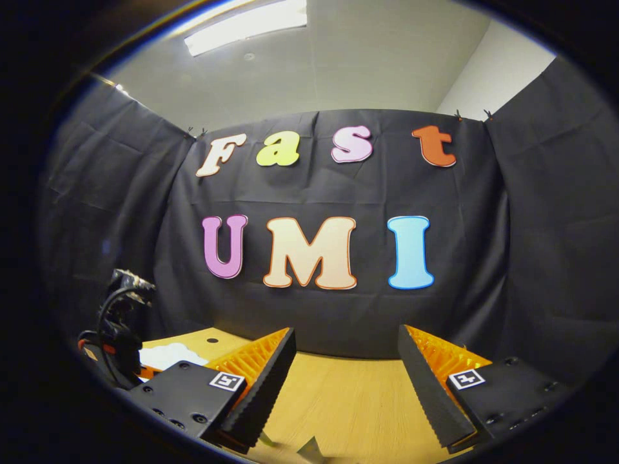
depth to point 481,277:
0.585 m
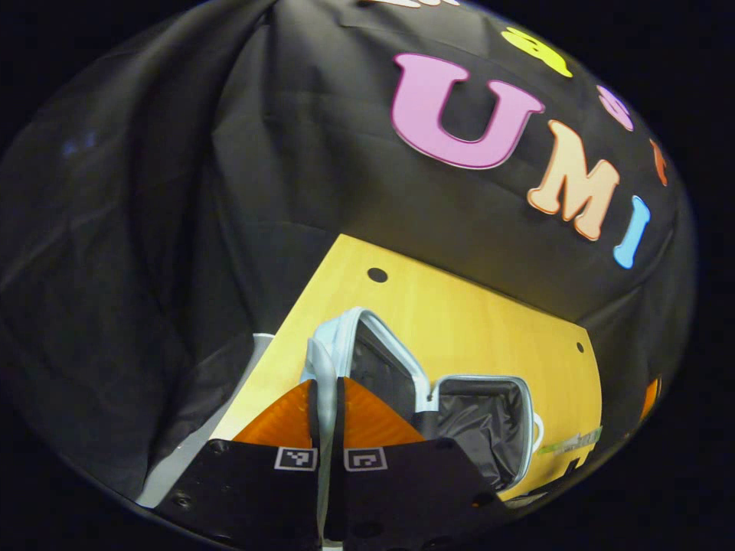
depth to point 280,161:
0.541 m
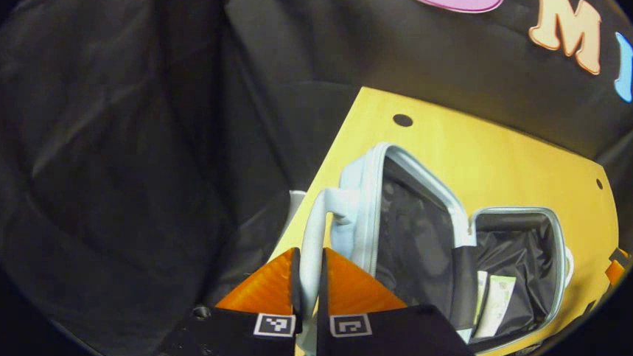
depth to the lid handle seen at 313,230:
0.143 m
